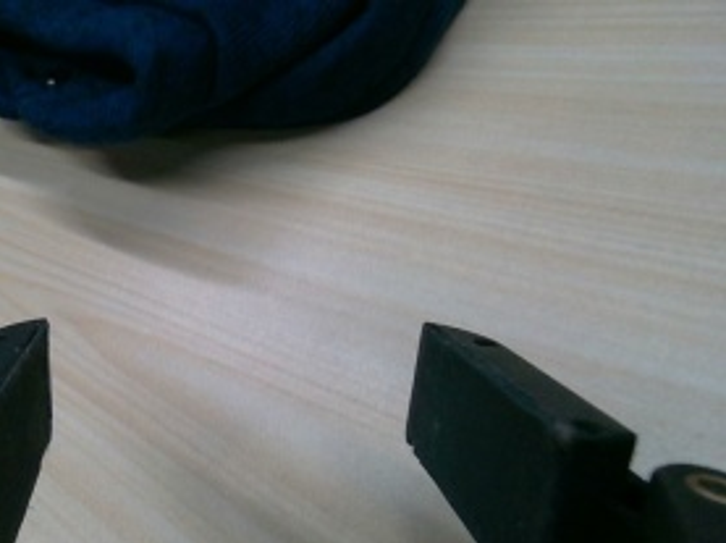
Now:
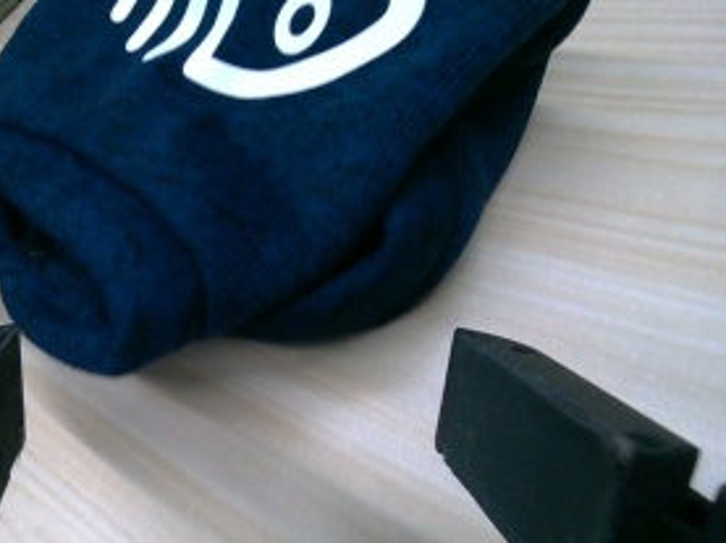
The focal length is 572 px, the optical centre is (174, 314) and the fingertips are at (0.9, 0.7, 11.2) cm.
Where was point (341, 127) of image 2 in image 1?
out of view
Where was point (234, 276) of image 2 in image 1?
[241, 32]
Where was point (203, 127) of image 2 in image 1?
out of view
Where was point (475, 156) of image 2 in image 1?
out of view
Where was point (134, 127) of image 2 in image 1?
out of view
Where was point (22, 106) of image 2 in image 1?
out of view
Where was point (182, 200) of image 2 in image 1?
out of view
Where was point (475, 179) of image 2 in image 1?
out of view
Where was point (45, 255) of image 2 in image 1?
[60, 82]
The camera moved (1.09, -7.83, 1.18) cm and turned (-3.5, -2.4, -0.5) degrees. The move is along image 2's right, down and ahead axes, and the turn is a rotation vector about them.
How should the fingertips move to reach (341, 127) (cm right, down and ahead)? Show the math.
Match in image 1: out of view, so can't triangulate
Depth ≈ 15.0 cm
Right of the camera = (x - centre x) × depth / focal length = (341 - 174) × 15.0 / 572 = 4.4 cm
Down from the camera = (y - centre y) × depth / focal length = (127 - 314) × 15.0 / 572 = -4.9 cm
Offset = (right, down, depth) - fingertips = (4.4, -4.9, 15.0) - (0.9, 0.7, 11.2) = (3.5, -5.6, 3.8) cm
Between the fingers? no
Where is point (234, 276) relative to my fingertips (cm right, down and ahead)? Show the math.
Match in image 1: (241, 32)
Lens distortion: small
With the camera's turn undone = (241, 32) rotated by (3.5, 2.4, 0.5) degrees = (271, -14)
Shift in y = -14 - 276 = -290 px
Pixels from centre = -14 - 314 = -328 px
Depth = (focal length × move down - pixels from centre × move ahead) / shift = (572 × (-7.83) - (-328) × 1.18) / (-290) = (-4478.76 - (-387.04)) / (-290) = -4091.72 / (-290) = 14.1 cm
Right of the camera = (x - centre x) × depth / focal length = (234 - 174) × 14.1 / 572 = 1.5 cm
Down from the camera = (y - centre y) × depth / focal length = (276 - 314) × 14.1 / 572 = -0.9 cm
Offset = (right, down, depth) - fingertips = (1.5, -0.9, 14.1) - (0.9, 0.7, 11.2) = (0.6, -1.6, 2.9) cm
Between the fingers? no
